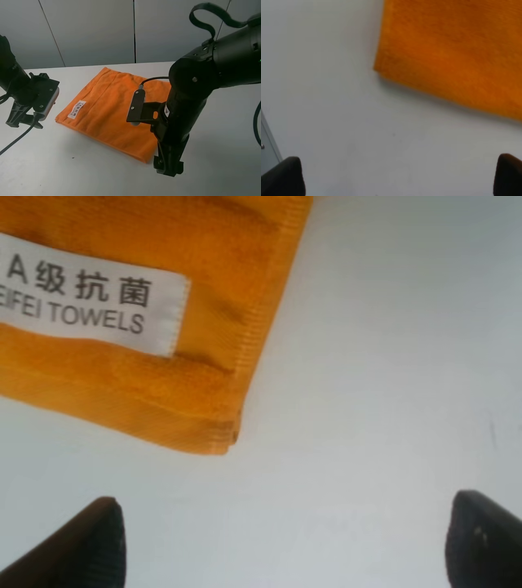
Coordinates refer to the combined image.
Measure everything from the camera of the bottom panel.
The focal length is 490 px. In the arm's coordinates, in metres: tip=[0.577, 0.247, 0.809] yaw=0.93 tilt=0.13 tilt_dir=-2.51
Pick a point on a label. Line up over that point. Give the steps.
Label: at (90, 297)
Where the gripper would land: (294, 417)
Offset right in the picture ~ -0.063 m
Offset up in the picture ~ 0.045 m
Picture right, in the arm's axes = (cos(yaw), sin(yaw)) = (cos(0.93), sin(0.93)) = (0.598, 0.802)
Picture up, in the arm's axes = (-sin(yaw), cos(yaw)) = (-0.802, 0.598)
Move = offset right * picture right + offset up * picture up = -0.063 * (0.598, 0.802) + 0.045 * (-0.802, 0.598) = (-0.074, -0.024) m
Goal = tip + move = (0.577, 0.247) + (-0.074, -0.024) = (0.503, 0.223) m
Length of the move = sqrt((-0.074)**2 + (-0.024)**2) = 0.078 m
Lined up to begin with (within 0.02 m)? 0.078 >= 0.02, so no
